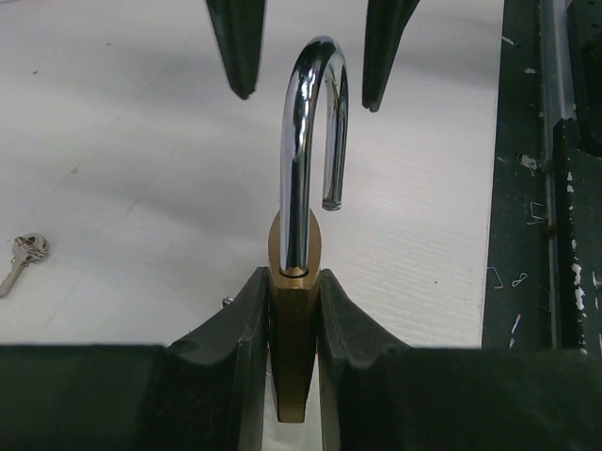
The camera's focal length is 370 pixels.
**Question:** Has the spot at pixel [246, 301] got more than 26 centimetres of space between it and the camera?
**Answer:** No

**Question:** In terms of depth, which comes first from the camera: the spot at pixel [574, 259] or the spot at pixel [397, 33]?
**Answer:** The spot at pixel [397, 33]

**Question:** Who is nearer to the camera, the spot at pixel [456, 103] or the spot at pixel [96, 216]?
**Answer:** The spot at pixel [96, 216]

